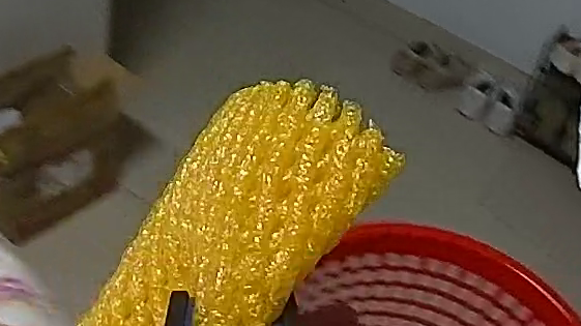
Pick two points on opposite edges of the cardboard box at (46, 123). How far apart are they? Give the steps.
Actual span ≈ 29.8 cm
Edge pixels: (20, 66), (85, 207)
Span in the image = √((85 − 20)² + (207 − 66)²) = 155 px
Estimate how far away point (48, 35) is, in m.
1.159
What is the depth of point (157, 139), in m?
1.451
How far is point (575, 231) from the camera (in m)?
1.388
